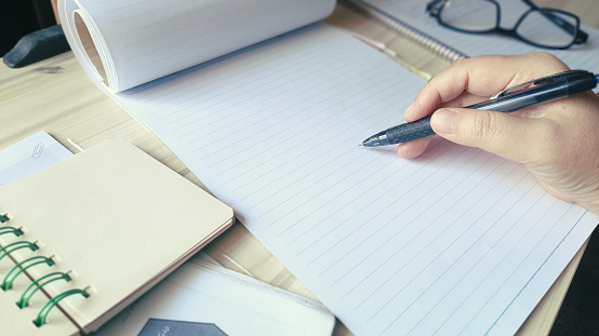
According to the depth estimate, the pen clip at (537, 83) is 269 mm from the camera.
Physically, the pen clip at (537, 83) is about 44 mm in length.
